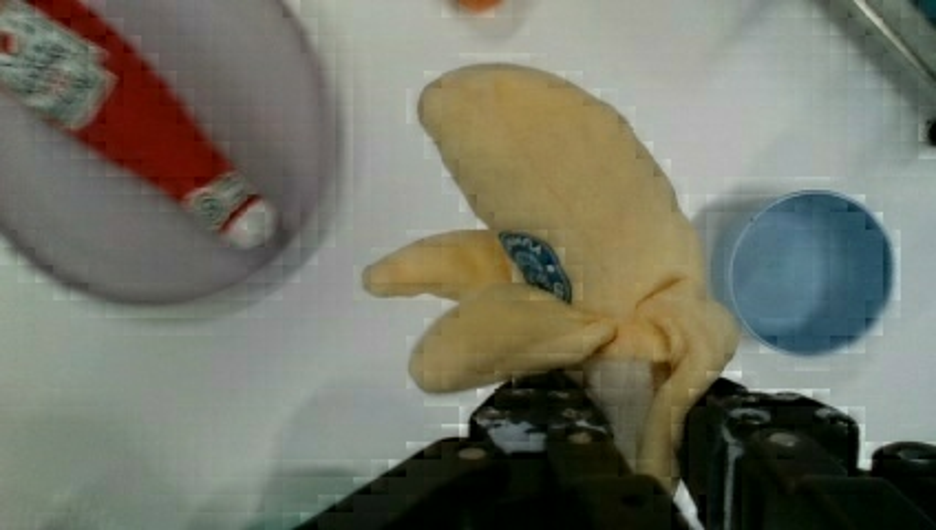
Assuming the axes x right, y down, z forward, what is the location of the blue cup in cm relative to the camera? [22.0, 0.1, 46.8]
